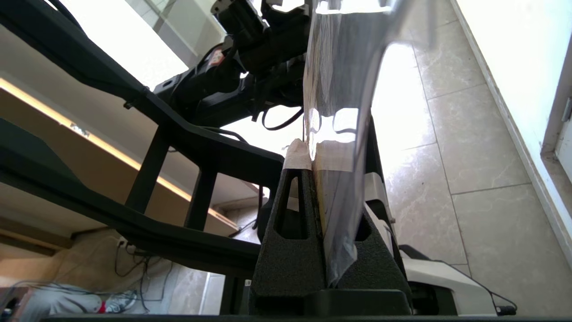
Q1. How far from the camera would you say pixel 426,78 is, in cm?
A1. about 178.4cm

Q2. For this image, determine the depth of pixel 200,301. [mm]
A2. about 1560mm

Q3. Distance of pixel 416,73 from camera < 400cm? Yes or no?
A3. yes

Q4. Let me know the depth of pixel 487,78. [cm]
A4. about 150.3cm

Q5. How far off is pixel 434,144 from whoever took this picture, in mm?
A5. about 1498mm

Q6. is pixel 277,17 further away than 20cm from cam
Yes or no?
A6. yes

